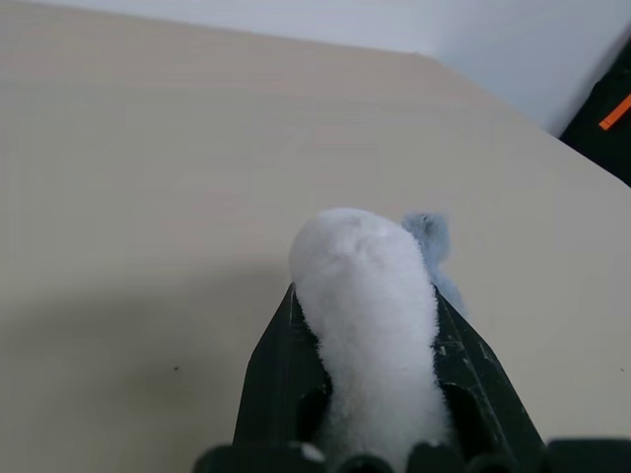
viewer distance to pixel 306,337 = 0.07m.
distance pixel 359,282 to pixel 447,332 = 0.02m.
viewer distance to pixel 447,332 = 0.07m.
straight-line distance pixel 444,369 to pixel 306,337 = 0.02m.
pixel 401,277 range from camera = 0.07m.
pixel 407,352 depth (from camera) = 0.06m.
